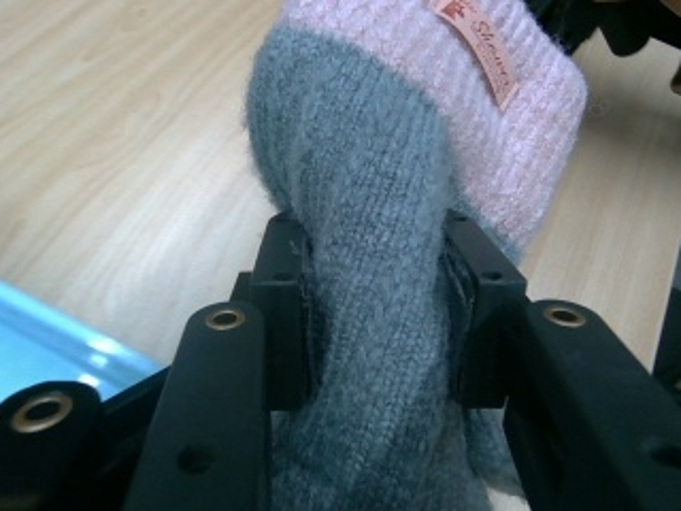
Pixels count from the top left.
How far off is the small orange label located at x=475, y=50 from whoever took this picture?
It's roughly 0.095 meters from the lens.
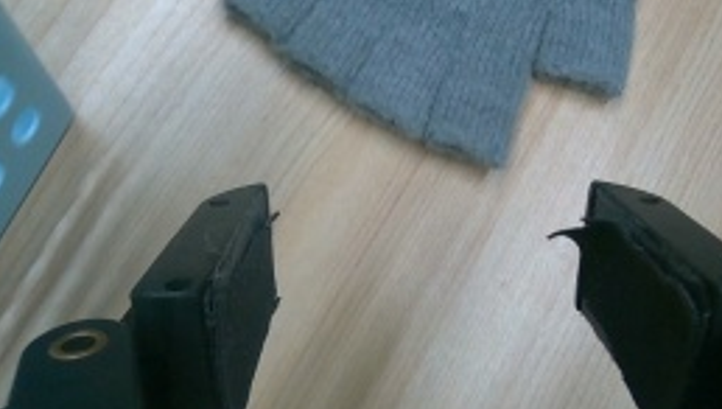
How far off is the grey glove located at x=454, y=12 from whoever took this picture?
It's roughly 0.189 meters from the lens.
